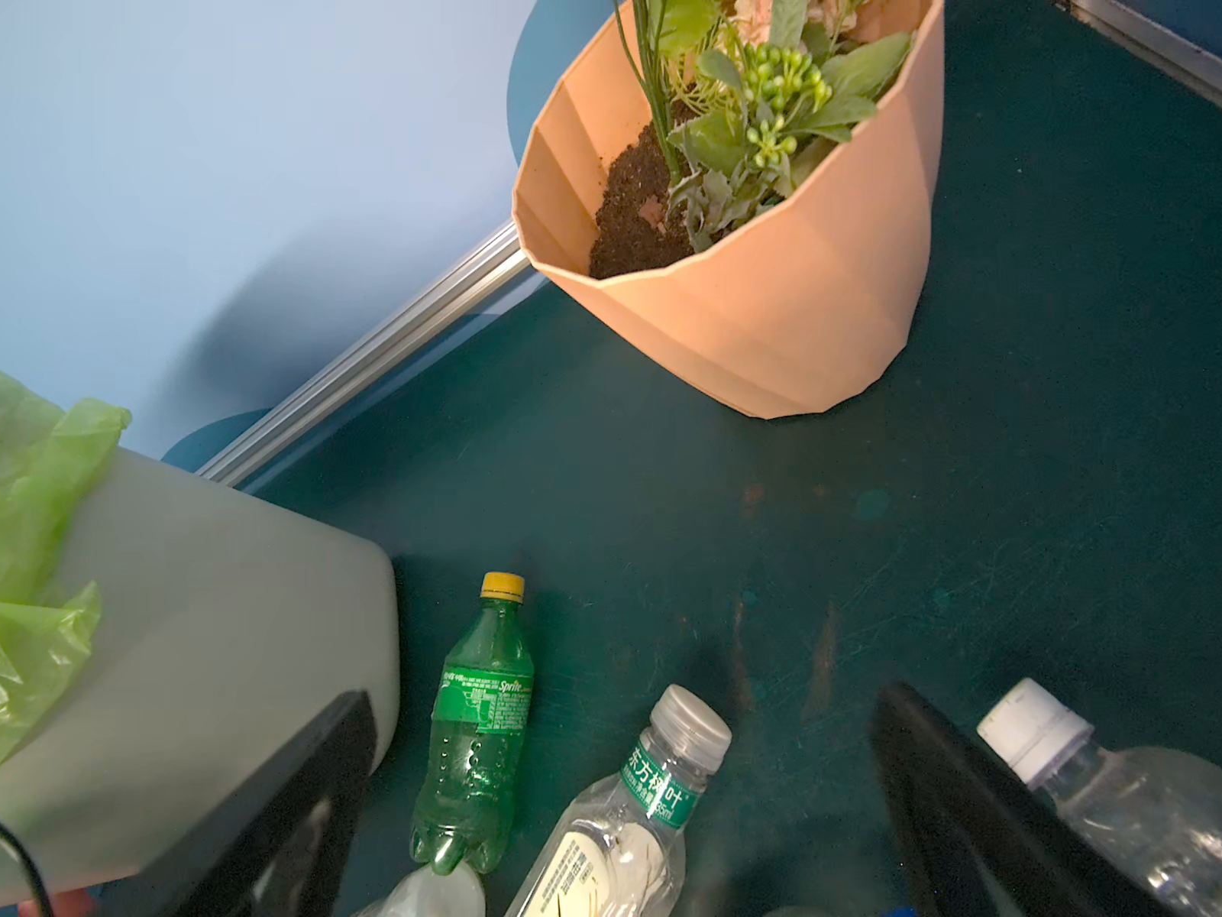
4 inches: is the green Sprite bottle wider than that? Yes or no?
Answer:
no
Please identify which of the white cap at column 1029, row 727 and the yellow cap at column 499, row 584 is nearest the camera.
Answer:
the white cap
